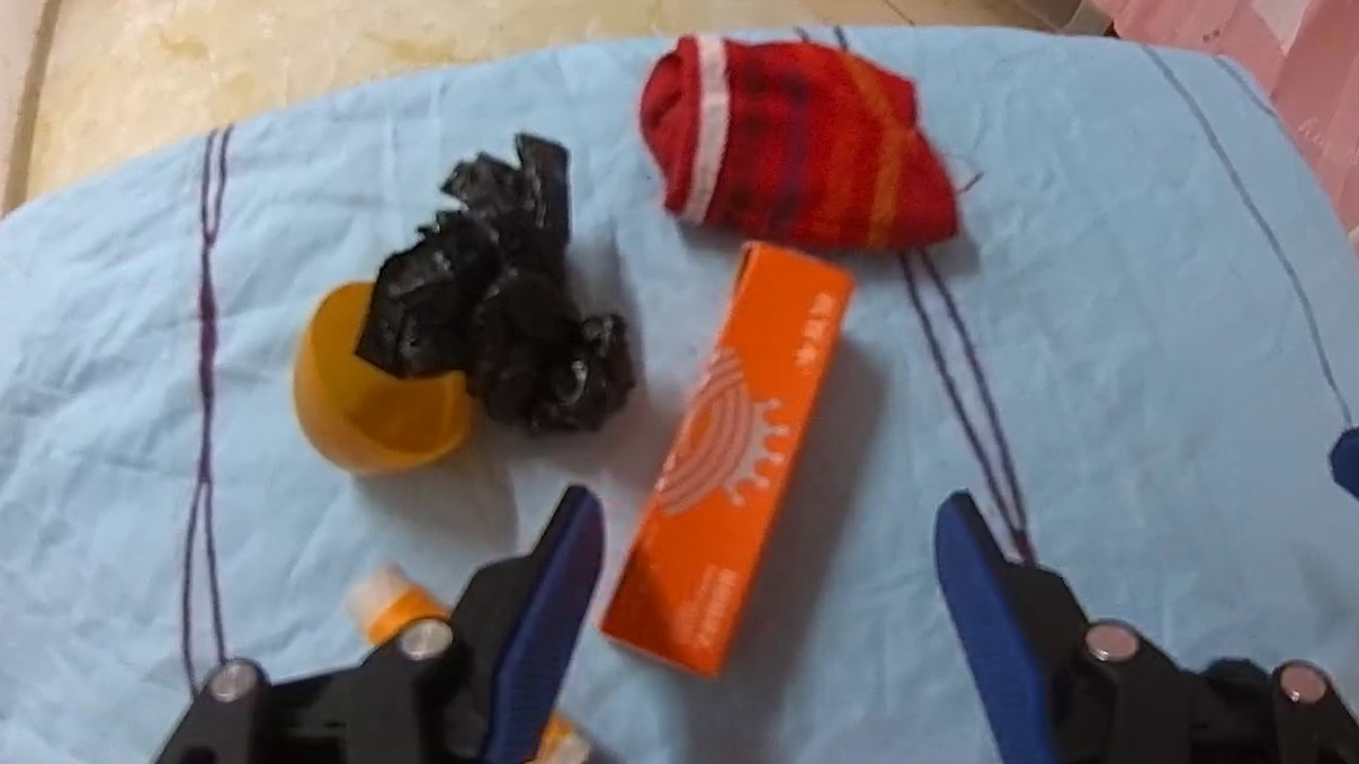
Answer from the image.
Would the gripper, opening to 0.97 centimetres, be wide enough for the long orange carton near (697, 548)?
a) Yes
b) No
=> b
Direction in the image for moving the long orange carton near (697, 548) to the red knitted cloth near (771, 142)? Pick up or down.
a) up
b) down
=> a
